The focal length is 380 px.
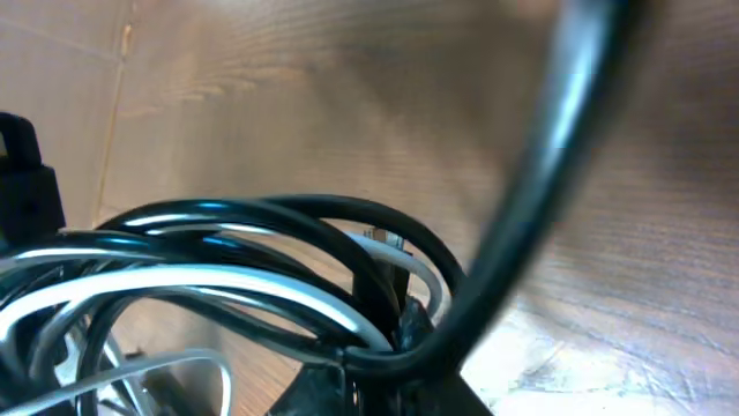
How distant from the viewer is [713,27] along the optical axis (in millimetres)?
163

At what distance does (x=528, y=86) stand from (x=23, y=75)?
91.1cm

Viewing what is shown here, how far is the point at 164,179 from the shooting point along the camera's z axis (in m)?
0.576

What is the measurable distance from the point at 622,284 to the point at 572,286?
0.072 ft

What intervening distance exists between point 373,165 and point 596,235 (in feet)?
0.515

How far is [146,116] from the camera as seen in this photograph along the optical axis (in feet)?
2.202

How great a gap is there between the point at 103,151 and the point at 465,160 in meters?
0.861

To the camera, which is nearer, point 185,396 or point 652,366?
point 652,366

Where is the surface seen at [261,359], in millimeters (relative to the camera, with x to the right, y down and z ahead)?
(-100, 147, 357)

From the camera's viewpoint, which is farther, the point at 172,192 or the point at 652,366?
the point at 172,192

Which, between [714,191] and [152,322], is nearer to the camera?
[714,191]

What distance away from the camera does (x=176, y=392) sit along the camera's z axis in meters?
0.463

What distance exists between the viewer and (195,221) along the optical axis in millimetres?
89

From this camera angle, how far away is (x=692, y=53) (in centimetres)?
16.6

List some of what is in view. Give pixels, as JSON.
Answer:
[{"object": "black cord", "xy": [289, 214]}]

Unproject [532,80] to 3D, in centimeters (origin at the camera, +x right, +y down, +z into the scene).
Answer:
(9.5, -7.2, 21.3)

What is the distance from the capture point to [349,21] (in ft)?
1.072

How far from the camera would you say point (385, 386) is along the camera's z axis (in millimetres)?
64
